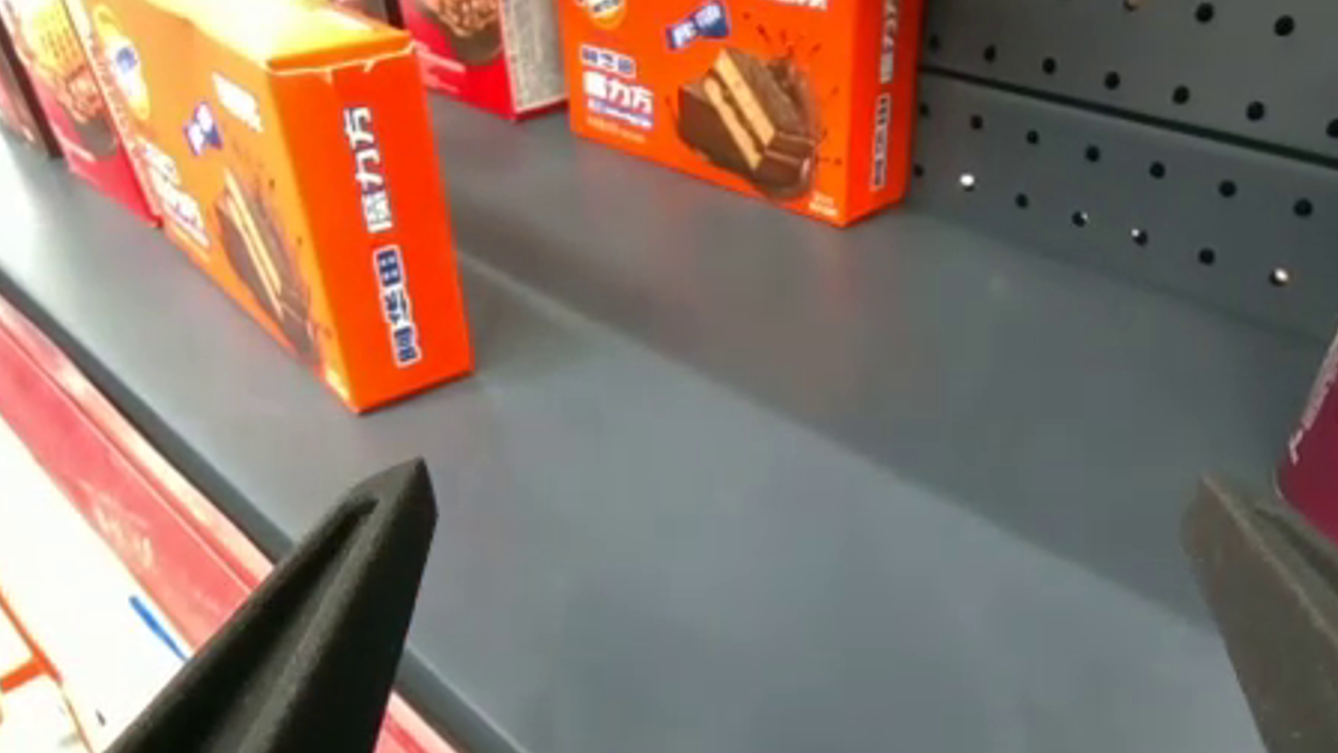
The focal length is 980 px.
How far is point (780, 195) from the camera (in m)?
0.46
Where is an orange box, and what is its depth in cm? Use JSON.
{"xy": [745, 82], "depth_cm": 44.8}
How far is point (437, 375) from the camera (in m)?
0.32
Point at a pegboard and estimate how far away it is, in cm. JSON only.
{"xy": [1237, 225], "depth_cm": 37.1}
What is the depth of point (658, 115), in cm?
49.6
